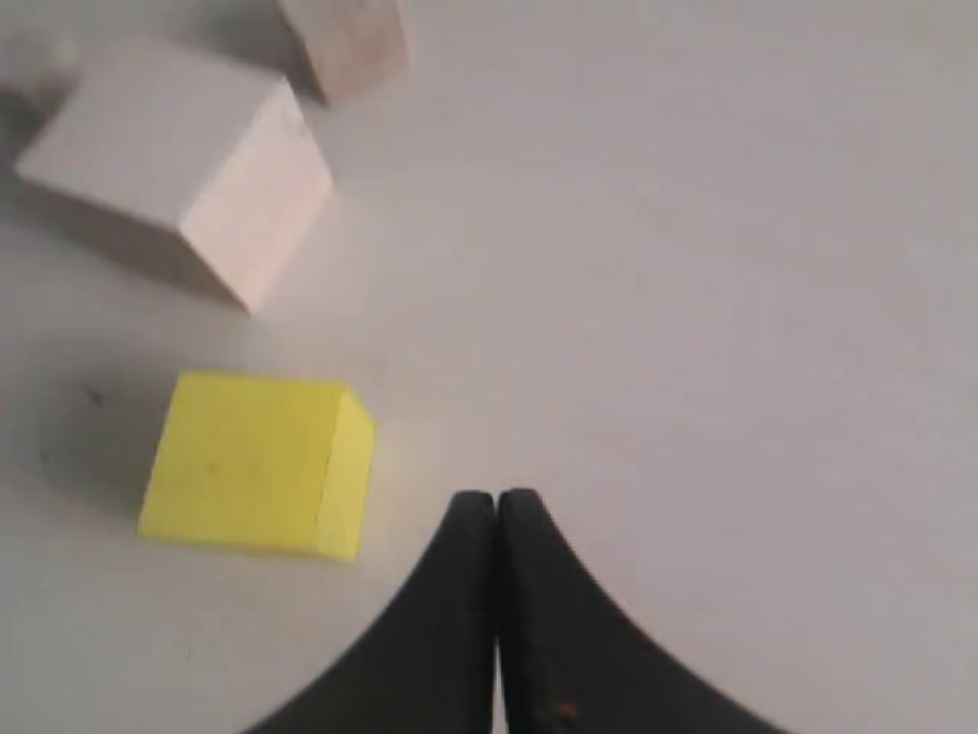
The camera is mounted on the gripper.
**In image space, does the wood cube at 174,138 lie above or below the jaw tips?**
above

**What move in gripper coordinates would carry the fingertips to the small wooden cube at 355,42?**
2.5in left, then 3.1in up, then 11.8in forward

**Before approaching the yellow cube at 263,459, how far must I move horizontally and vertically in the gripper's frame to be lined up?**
3.0in left, then 2.1in down

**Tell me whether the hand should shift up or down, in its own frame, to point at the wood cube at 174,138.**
up

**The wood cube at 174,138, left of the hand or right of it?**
left

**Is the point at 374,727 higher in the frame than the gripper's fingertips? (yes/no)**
no

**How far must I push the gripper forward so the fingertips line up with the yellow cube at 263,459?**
about 4.9in

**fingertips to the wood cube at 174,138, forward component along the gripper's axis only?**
about 8.0in

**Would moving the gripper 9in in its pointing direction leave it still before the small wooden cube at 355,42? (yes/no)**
yes

